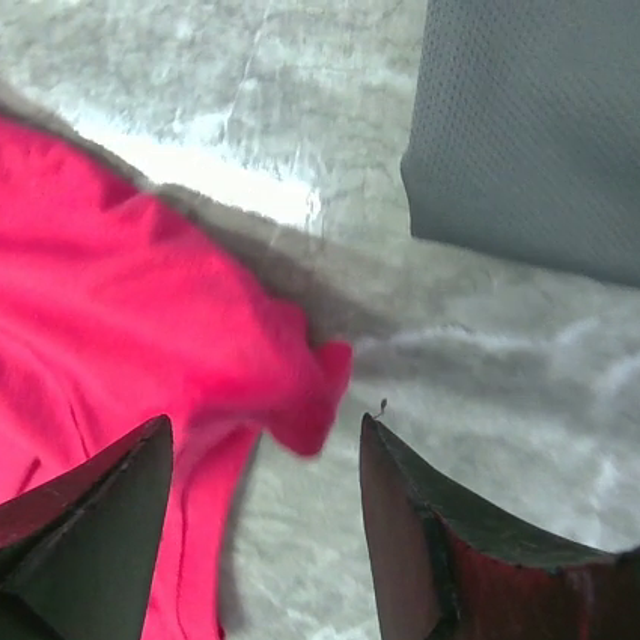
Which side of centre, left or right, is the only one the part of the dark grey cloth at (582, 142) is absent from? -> left
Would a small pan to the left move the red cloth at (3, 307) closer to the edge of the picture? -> no
